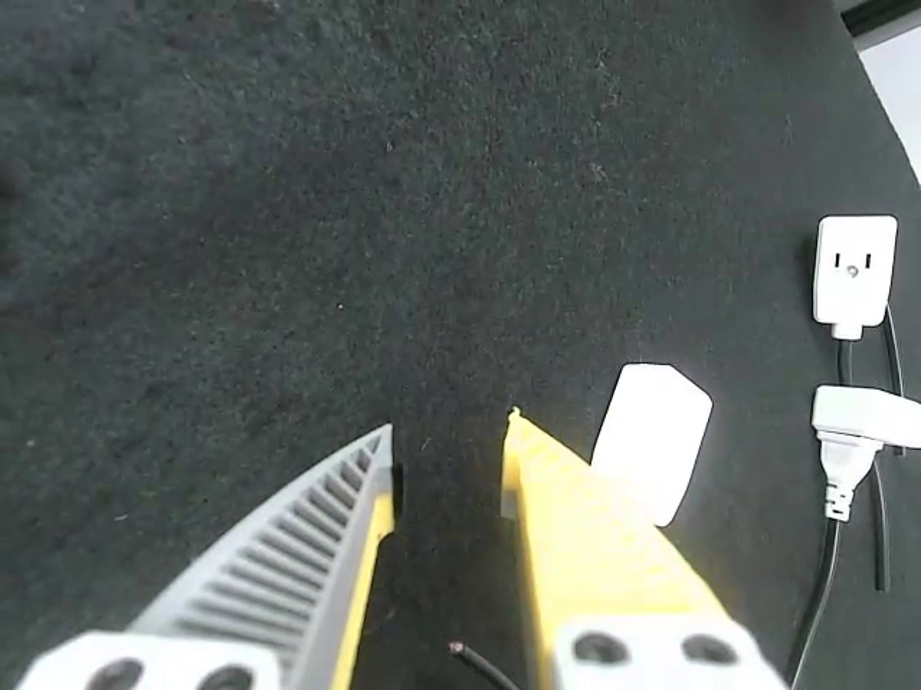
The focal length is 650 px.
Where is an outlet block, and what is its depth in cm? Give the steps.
Location: (855, 281)
Endpoints: (846, 338), (859, 216)
Size in pixels = sqrt((859 - 846)^2 + (338 - 216)^2) = 123 px
Actual size ≈ 5.5 cm
Distance = focal length * actual size / size in pixels = 650 * 5.5 / 123 = 29.1 cm
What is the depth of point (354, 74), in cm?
18.7
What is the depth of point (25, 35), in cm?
14.4
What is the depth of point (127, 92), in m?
0.15
